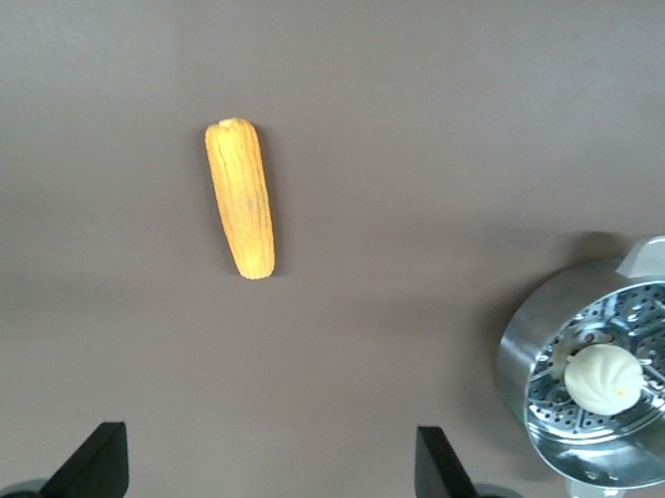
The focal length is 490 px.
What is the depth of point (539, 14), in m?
0.457
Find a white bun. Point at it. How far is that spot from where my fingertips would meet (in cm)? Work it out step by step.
Where the fingertips would meet: pixel (276, 437), depth ≈ 16.4 cm
White bun: pixel (602, 377), depth ≈ 51.9 cm
Forward = object depth − fingertip depth = 51.9 − 16.4 = 35.5 cm
Right of the fingertips ≈ 32.3 cm
Down from the fingertips ≈ 6.7 cm
Total distance = √(forward² + right² + down²) = √(35.5² + 32.3² + 6.7²) = 48.5 cm
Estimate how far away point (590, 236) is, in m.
0.523
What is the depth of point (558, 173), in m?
0.501
